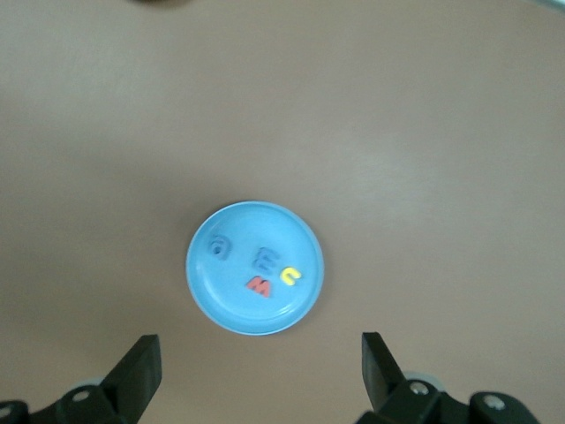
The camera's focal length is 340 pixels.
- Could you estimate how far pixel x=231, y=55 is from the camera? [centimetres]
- About 49.4 cm.
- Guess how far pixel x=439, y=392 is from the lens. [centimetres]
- About 10.3 cm.
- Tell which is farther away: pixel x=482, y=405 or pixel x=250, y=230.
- Pixel x=250, y=230.
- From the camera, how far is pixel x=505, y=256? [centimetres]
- About 49.1 cm.
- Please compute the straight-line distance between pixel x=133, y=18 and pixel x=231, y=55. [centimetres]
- About 15.7 cm.
